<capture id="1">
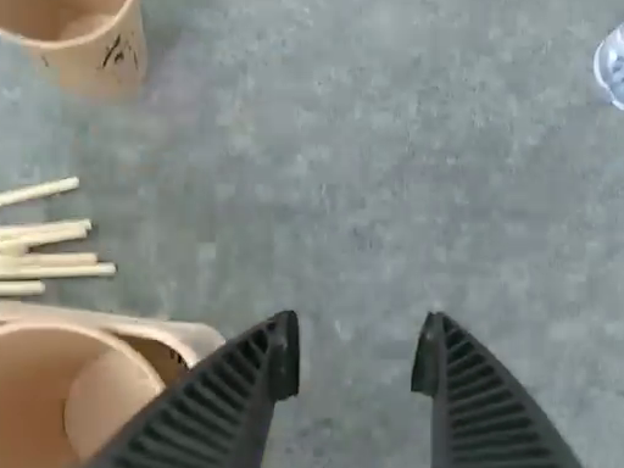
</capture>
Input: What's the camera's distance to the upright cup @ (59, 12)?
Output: 12.4 inches
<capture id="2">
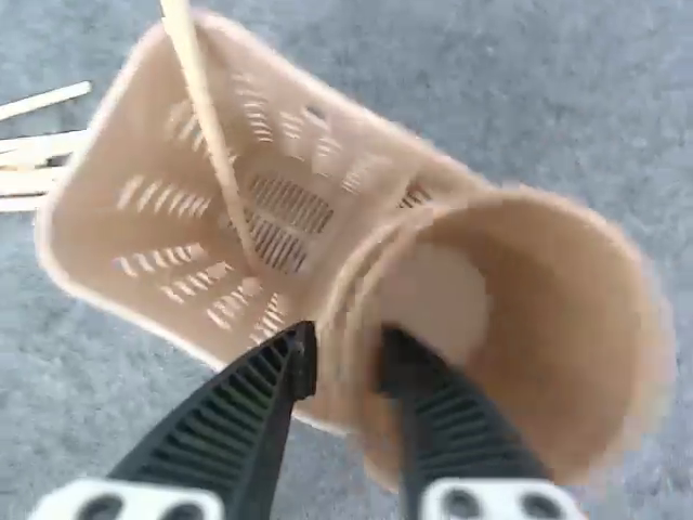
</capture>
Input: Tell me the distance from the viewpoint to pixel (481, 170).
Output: 11.3 inches
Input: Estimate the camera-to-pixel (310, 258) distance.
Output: 11.1 inches
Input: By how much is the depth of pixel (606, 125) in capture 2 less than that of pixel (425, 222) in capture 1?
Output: 1.8 inches
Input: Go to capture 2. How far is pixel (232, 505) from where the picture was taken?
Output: 3.0 inches
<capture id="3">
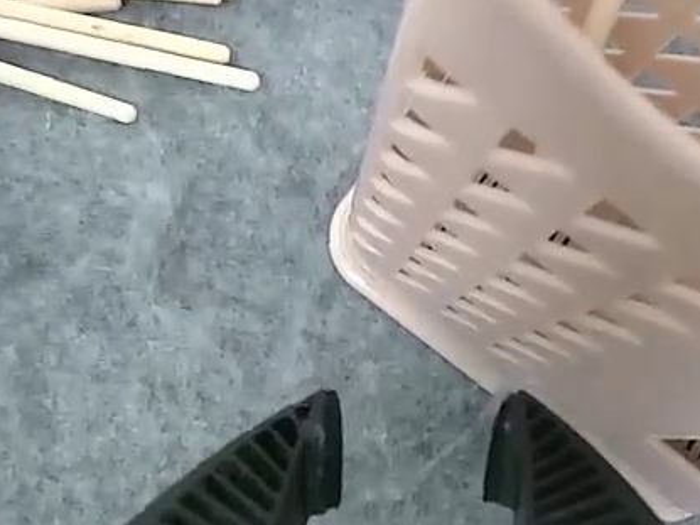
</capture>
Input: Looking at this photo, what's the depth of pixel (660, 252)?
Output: 3.9 inches
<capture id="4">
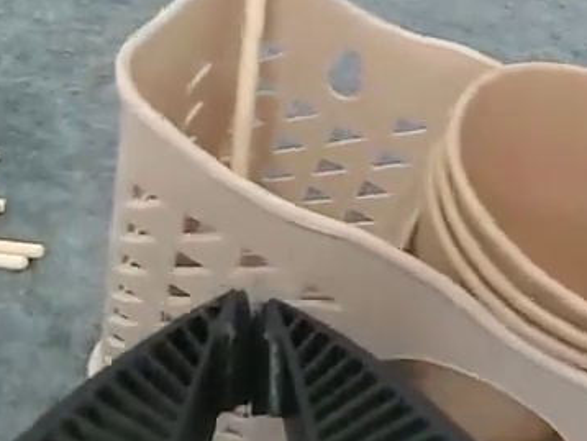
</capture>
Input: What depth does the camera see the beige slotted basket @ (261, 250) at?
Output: 6.7 inches
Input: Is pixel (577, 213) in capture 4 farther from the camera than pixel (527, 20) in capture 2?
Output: no
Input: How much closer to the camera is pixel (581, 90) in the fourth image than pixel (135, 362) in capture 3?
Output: 1.3 inches
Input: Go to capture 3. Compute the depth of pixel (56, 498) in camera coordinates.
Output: 8.2 inches
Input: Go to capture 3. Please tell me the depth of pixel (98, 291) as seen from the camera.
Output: 8.7 inches
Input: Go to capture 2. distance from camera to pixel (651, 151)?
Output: 11.6 inches
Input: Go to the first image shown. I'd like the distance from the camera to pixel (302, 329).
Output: 12.7 inches
